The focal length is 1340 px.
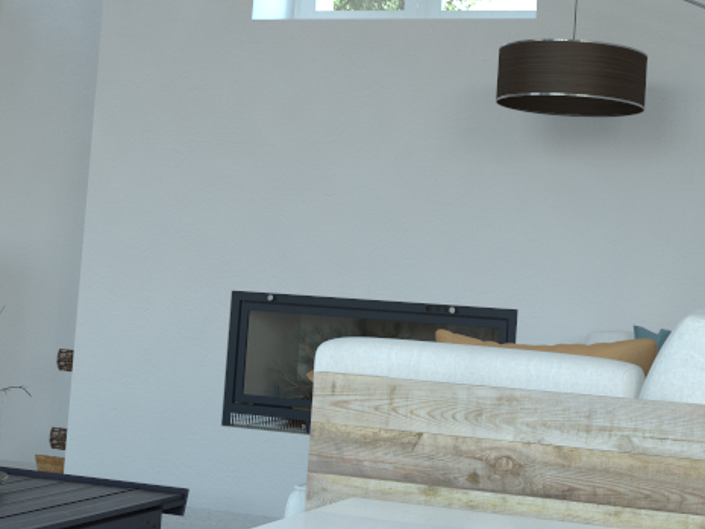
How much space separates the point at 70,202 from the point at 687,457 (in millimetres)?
4308

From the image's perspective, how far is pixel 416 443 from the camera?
2354 millimetres

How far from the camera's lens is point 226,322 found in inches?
201

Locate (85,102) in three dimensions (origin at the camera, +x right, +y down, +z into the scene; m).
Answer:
(-1.16, -0.71, 6.03)

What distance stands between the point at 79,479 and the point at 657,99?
7.32ft

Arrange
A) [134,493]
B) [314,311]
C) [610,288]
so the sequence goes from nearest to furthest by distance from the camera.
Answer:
[134,493] → [610,288] → [314,311]

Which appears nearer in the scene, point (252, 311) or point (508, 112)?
point (508, 112)

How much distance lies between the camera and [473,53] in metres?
4.74

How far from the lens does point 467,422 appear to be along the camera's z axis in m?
2.32

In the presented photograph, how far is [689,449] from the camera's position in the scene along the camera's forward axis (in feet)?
7.08

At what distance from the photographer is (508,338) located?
183 inches

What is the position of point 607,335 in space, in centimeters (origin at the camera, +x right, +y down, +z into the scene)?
(82, 23, 427)

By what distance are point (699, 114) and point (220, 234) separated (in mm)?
1843

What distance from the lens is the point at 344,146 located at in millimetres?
4930

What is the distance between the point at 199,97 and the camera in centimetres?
519

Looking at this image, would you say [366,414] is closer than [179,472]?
Yes

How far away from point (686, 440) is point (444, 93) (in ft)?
9.11

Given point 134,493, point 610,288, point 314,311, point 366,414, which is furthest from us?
point 314,311

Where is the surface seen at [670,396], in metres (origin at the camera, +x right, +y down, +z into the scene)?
(0.53, 0.22, 2.20)

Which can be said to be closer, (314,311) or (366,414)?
(366,414)

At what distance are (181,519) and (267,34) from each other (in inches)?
70.4

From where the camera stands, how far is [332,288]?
492 centimetres

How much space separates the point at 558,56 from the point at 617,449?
1983 millimetres
